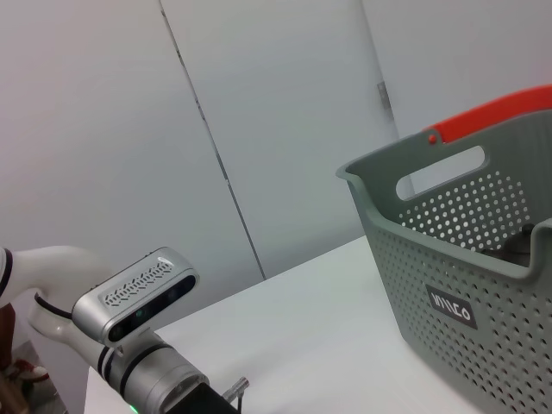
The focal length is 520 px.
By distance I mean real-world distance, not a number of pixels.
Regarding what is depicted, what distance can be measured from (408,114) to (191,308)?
0.49 meters

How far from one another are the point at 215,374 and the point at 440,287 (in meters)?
0.33

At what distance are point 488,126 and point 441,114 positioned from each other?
0.663 feet

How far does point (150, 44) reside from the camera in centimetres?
80.9

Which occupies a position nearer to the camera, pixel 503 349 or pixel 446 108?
pixel 503 349

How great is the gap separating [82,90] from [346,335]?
0.54 m

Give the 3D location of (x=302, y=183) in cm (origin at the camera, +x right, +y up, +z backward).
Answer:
(3.5, 4.4, -89.9)

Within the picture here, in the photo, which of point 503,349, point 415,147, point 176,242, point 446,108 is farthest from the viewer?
point 176,242

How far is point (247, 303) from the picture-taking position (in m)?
0.78

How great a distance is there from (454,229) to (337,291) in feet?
0.63

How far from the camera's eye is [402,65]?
2.640ft

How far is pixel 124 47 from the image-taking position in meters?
0.80

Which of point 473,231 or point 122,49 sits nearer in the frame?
point 473,231

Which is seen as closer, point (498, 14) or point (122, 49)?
point (498, 14)

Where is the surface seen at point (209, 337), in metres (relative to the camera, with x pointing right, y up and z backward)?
(-0.099, -0.175, -0.710)

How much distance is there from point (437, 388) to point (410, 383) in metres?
0.03

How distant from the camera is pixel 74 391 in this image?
915 mm

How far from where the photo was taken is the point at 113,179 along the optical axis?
2.769 ft

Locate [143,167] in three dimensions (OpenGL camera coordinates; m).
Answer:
(-0.224, 0.067, -0.848)

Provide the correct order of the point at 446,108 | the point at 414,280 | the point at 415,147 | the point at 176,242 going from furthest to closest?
the point at 176,242, the point at 446,108, the point at 415,147, the point at 414,280

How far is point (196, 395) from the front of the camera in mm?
411

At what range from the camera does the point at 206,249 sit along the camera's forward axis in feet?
2.94

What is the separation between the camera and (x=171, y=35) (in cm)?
81.3
